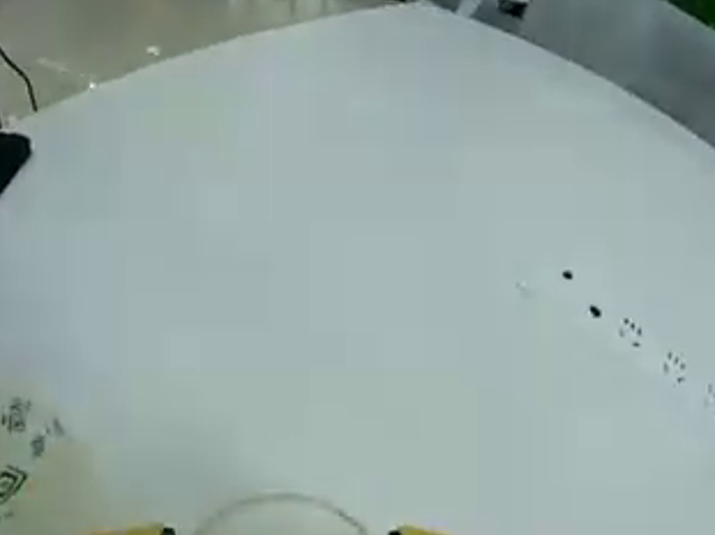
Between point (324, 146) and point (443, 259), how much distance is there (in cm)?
15.1

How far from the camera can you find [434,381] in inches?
9.77

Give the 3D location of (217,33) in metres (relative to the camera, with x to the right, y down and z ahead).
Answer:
(-0.795, -1.444, 2.619)

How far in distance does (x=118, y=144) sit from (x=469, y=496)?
0.370 meters

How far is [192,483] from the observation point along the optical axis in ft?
0.615

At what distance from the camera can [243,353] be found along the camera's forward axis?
0.791 feet

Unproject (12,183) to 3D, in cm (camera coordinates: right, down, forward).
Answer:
(-27.4, -7.4, 31.6)

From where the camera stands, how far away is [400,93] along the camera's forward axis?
19.79 inches

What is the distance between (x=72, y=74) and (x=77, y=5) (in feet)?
5.825

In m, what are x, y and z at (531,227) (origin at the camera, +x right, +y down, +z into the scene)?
(0.137, -0.032, 0.363)

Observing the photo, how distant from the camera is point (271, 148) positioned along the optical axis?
0.384 meters

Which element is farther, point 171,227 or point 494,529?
point 171,227

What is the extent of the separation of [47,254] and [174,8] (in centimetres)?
353.1

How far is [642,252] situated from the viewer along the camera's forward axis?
1.216 ft

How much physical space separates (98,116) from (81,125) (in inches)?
0.84

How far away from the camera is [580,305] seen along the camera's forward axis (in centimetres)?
30.9

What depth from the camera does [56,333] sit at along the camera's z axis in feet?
0.748

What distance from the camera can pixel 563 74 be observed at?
2.260 ft

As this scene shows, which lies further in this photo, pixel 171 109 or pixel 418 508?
pixel 171 109

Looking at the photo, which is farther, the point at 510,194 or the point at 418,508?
the point at 510,194

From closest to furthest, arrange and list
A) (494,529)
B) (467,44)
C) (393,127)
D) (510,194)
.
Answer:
(494,529), (510,194), (393,127), (467,44)

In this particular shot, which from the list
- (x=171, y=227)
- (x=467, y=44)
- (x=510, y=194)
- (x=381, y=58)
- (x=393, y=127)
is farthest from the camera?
(x=467, y=44)

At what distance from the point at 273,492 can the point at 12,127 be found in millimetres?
428
